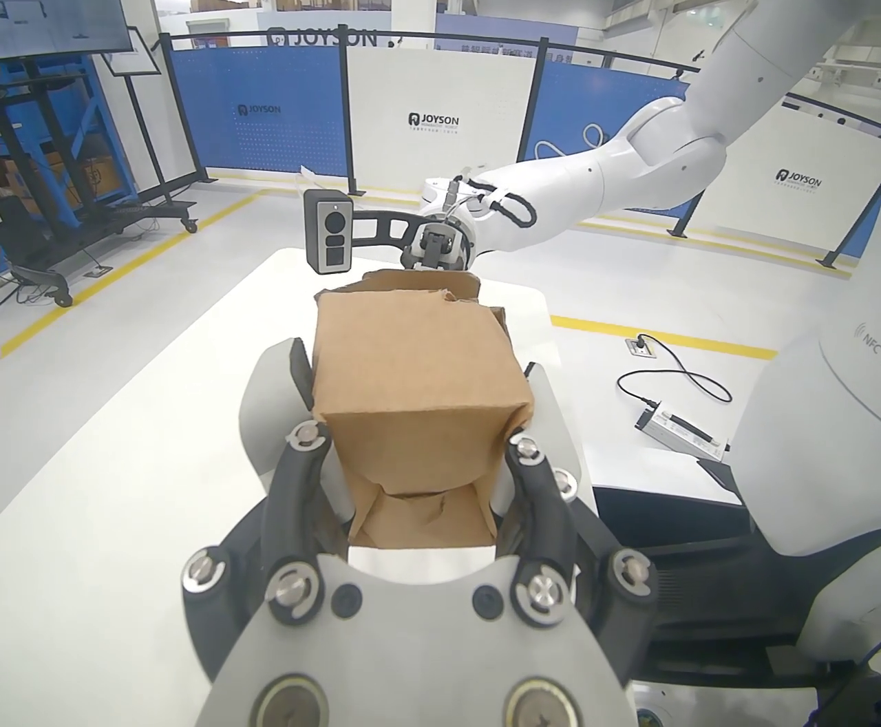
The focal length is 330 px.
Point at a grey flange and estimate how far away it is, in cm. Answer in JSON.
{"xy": [417, 657], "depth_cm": 5.3}
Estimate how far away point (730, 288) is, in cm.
206.5
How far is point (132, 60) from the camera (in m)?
1.828
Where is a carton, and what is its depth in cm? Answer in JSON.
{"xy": [423, 390], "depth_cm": 10.7}
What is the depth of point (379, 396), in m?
0.104
